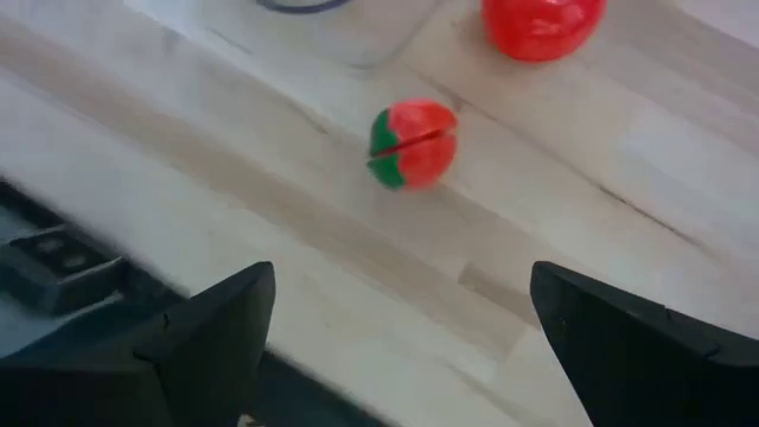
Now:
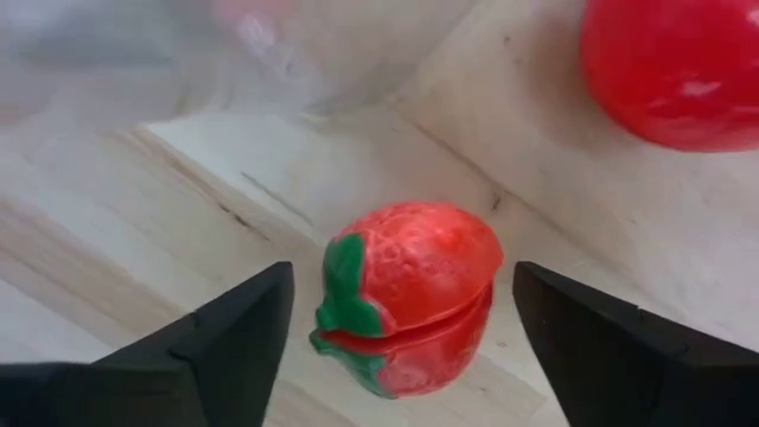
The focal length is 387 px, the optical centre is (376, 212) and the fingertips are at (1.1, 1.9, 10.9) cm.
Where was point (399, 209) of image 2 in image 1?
[403, 101]
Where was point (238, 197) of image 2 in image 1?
[324, 121]
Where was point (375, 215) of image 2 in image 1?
[393, 106]
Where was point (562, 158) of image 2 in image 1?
[489, 80]
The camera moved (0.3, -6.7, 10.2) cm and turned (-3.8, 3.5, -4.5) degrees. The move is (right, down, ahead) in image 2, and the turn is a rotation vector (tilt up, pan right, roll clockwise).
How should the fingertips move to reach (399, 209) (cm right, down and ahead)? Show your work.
In image 1: (403, 101)
Lens distortion: small
Without the rotation = (403, 101) rotated by (3.8, -3.5, 4.5) degrees = (389, 75)
Parallax in y = 75 - 209 = -134 px
Pixels from centre = 75 - 212 = -137 px
Depth = (focal length * move down - pixels from centre * move ahead) / parallax = (387 * (-6.7) - (-137) * 10.2) / (-134) = (-2592.9 - (-1397.4)) / (-134) = -1195.5 / (-134) = 8.9 cm
Right of the camera = (x - centre x) * depth / focal length = (399 - 376) * 8.9 / 387 = 0.5 cm
Down from the camera = (y - centre y) * depth / focal length = (209 - 212) * 8.9 / 387 = -0.1 cm
From the fingertips = (right, down, depth) - fingertips = (0.5, -0.1, 8.9) - (1.1, 1.9, 10.9) = (-0.6, -2.0, -2.0) cm
Between the fingers? no
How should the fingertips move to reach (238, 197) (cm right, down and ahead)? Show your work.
In image 1: (324, 121)
Lens distortion: small
Without the rotation = (324, 121) rotated by (3.8, -3.5, 4.5) degrees = (307, 88)
Parallax in y = 88 - 197 = -109 px
Pixels from centre = 88 - 212 = -124 px
Depth = (focal length * move down - pixels from centre * move ahead) / parallax = (387 * (-6.7) - (-124) * 10.2) / (-109) = (-2592.9 - (-1264.8)) / (-109) = -1328.1 / (-109) = 12.2 cm
Right of the camera = (x - centre x) * depth / focal length = (238 - 376) * 12.2 / 387 = -4.4 cm
Down from the camera = (y - centre y) * depth / focal length = (197 - 212) * 12.2 / 387 = -0.5 cm
From the fingertips = (right, down, depth) - fingertips = (-4.4, -0.5, 12.2) - (1.1, 1.9, 10.9) = (-5.5, -2.4, 1.3) cm
Between the fingers? no
